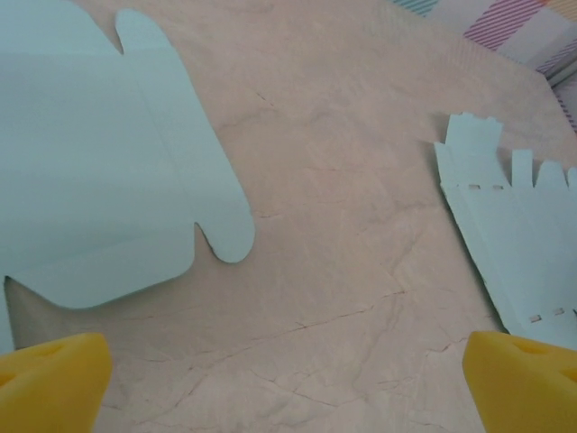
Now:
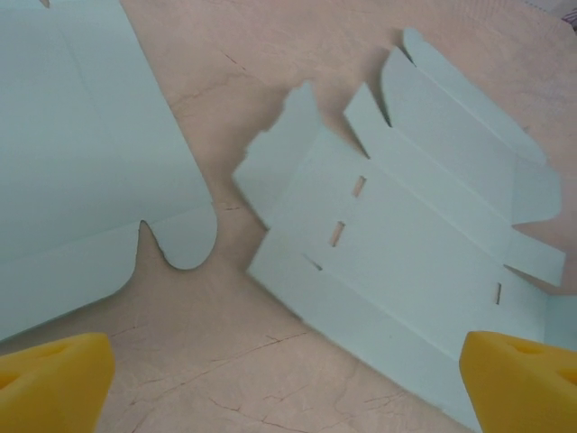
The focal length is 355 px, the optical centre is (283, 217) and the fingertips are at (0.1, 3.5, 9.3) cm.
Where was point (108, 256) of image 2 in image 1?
[171, 248]
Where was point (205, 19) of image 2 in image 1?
[239, 64]
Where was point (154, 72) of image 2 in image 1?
[202, 106]
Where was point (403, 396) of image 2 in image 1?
[409, 381]
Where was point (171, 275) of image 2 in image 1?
[219, 267]
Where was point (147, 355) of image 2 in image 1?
[201, 331]
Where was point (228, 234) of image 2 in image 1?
[263, 237]
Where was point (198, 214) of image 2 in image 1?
[239, 219]
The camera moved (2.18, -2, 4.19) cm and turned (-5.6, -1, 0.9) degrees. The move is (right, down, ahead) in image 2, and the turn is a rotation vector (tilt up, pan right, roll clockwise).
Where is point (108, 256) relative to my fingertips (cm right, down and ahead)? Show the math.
In image 1: (171, 248)
Lens distortion: small
Without the rotation = (171, 248) rotated by (5.6, 1, -0.9) degrees = (178, 215)
Shift in x = 178 - 108 = 70 px
Pixels from centre = 178 - 283 = -105 px
Depth = (focal length · move right - pixels from centre · move ahead) / shift = (355 · 2.18 - (-105) · 4.19) / 70 = (773.9 - (-439.95)) / 70 = 1213.85 / 70 = 17.3 cm
Right of the camera = (x - centre x) · depth / focal length = (108 - 283) · 17.3 / 355 = -8.5 cm
Down from the camera = (y - centre y) · depth / focal length = (256 - 217) · 17.3 / 355 = 1.9 cm
From the fingertips = (right, down, depth) - fingertips = (-8.5, 1.9, 17.3) - (0.1, 3.5, 9.3) = (-8.6, -1.6, 8.0) cm
Between the fingers? no
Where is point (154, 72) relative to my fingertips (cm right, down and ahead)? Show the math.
In image 1: (202, 106)
Lens distortion: small
Without the rotation = (202, 106) rotated by (5.6, 1, -0.9) degrees = (204, 68)
Shift in x = 204 - 154 = 50 px
Pixels from centre = 204 - 283 = -79 px
Depth = (focal length · move right - pixels from centre · move ahead) / shift = (355 · 2.18 - (-79) · 4.19) / 50 = (773.9 - (-331.01)) / 50 = 1104.91 / 50 = 22.1 cm
Right of the camera ≈ -8.1 cm
Down from the camera ≈ -9.1 cm
From the fingertips = (right, down, depth) - fingertips = (-8.1, -9.1, 22.1) - (0.1, 3.5, 9.3) = (-8.2, -12.6, 12.8) cm
Between the fingers? no
